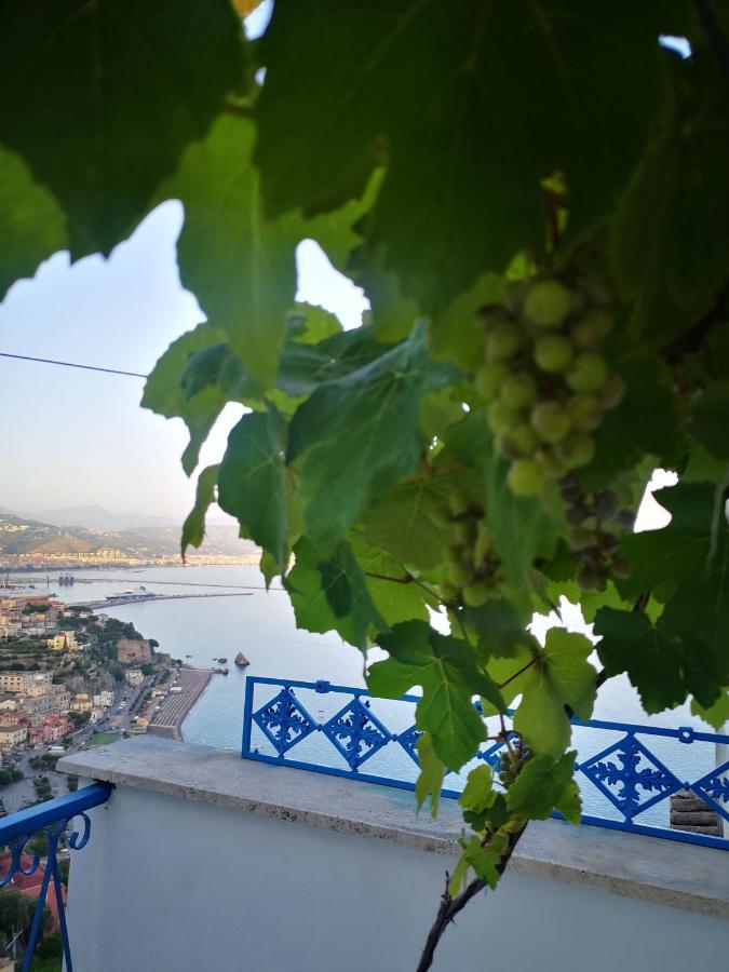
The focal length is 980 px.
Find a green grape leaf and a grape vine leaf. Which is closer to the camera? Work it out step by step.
Green grape leaf: at (362, 435), depth ≈ 63.7 cm
Grape vine leaf: at (244, 244), depth ≈ 52.1 cm
Comparison: 52.1 < 63.7
Closer to the camera: grape vine leaf
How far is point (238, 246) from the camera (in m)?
0.521
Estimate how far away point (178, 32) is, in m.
0.465
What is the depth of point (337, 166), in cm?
45.2
